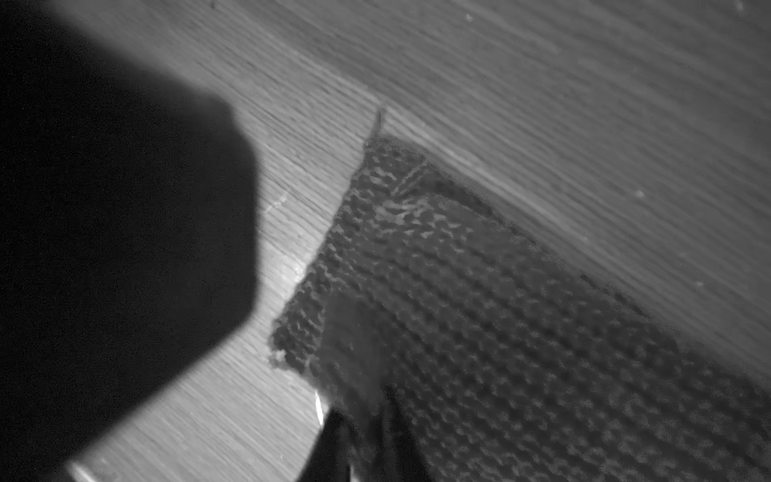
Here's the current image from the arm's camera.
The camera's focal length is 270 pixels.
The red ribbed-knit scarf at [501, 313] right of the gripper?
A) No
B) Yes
B
